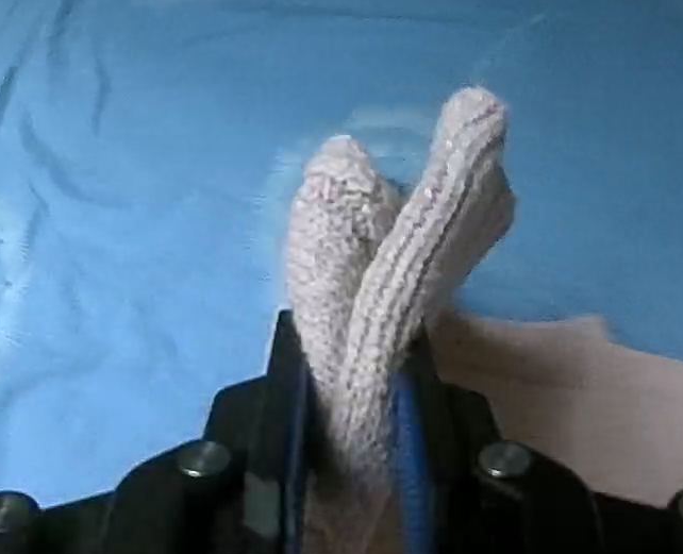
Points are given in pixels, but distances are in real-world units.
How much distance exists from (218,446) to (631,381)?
0.802 feet

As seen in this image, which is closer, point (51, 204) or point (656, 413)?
point (656, 413)

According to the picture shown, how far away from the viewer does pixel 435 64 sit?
0.386m

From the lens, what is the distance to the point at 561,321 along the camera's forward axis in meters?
0.300

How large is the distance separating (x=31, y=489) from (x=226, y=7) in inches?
14.02

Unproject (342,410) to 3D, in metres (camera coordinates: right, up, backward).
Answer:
(0.000, -0.024, -0.114)

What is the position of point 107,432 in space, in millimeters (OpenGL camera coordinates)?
(-126, -88, -336)

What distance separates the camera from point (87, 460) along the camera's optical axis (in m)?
0.331

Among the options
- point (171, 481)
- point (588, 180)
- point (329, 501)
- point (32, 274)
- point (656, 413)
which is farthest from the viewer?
point (32, 274)

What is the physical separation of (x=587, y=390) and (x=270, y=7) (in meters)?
0.334

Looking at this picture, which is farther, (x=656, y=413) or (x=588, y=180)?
(x=588, y=180)

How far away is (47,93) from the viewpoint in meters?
0.460

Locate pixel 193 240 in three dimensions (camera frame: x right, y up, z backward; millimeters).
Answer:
(-86, 20, -375)

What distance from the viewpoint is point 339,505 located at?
116 mm

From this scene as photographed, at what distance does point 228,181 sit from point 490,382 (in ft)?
0.641

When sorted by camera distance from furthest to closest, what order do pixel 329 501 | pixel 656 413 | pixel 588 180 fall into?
pixel 588 180
pixel 656 413
pixel 329 501

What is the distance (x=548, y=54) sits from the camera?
36.9cm

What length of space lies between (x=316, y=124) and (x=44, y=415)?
0.781 ft

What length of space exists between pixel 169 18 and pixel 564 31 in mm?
291

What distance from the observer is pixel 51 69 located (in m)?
0.470

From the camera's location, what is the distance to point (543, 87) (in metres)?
0.361

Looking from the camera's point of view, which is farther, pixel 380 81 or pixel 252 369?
pixel 380 81

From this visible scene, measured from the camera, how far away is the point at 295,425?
9.8 centimetres
